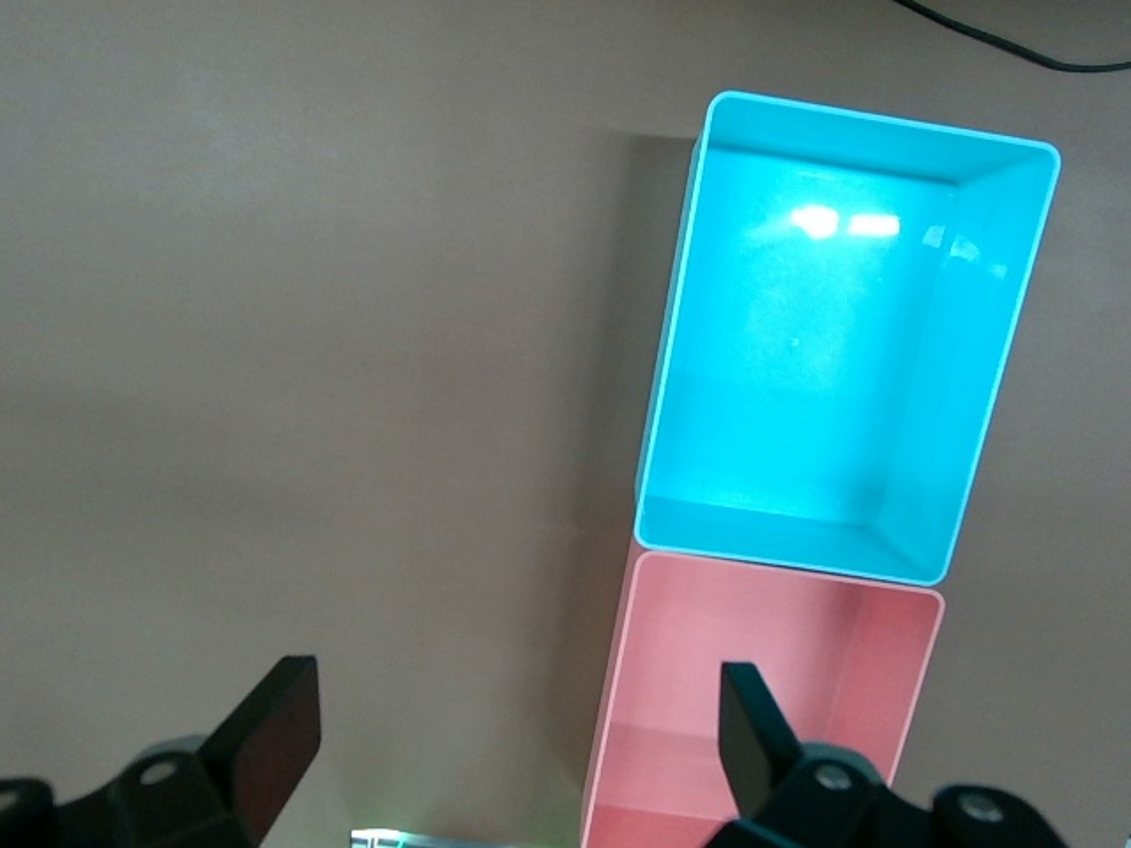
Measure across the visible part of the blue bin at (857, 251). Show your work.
Physical span ~ 32.3 cm
Opposite edges: (805, 568), (883, 117)
Span in the image = sqrt((883 - 805)**2 + (568 - 117)**2) = 458 px
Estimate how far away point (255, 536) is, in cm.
61.0
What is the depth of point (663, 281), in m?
0.57
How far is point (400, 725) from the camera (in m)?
0.65
